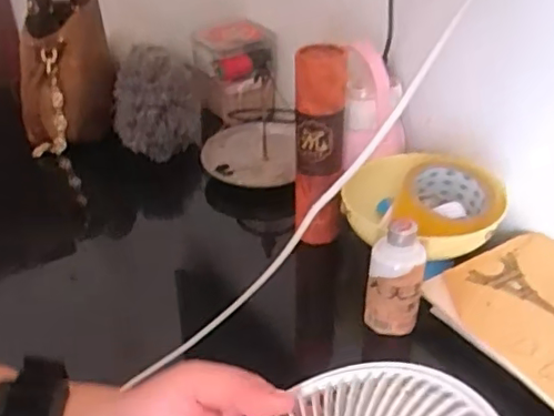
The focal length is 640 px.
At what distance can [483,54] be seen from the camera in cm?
72.7

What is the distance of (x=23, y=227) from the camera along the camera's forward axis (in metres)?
1.12

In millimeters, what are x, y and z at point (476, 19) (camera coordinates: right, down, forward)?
(207, -195, 715)

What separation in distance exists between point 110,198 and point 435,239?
613 mm

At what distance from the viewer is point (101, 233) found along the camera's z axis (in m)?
1.14

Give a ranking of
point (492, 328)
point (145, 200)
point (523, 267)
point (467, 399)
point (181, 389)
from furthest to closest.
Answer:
point (145, 200), point (523, 267), point (492, 328), point (181, 389), point (467, 399)

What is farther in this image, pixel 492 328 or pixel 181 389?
pixel 492 328

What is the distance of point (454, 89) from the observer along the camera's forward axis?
75.6 centimetres

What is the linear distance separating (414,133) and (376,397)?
1.903 feet

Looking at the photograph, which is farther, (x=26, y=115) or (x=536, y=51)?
(x=26, y=115)

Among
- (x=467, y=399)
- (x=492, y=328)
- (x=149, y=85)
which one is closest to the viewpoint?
(x=467, y=399)

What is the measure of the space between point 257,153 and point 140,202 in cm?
24.1

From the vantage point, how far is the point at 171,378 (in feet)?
0.95

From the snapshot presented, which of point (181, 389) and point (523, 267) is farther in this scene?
point (523, 267)

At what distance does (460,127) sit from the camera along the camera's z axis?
76.7 centimetres

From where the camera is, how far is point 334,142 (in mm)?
731

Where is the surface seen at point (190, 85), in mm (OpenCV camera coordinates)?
(-151, -206, 1117)

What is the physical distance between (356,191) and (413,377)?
573 mm

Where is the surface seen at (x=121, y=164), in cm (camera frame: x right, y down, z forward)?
(-25.3, -6.9, 103.7)

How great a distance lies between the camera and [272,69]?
1.08 meters

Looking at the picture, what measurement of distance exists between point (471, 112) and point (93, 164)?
1.928 ft

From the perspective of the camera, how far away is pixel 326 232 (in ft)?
2.62

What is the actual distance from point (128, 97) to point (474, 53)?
49.5 centimetres
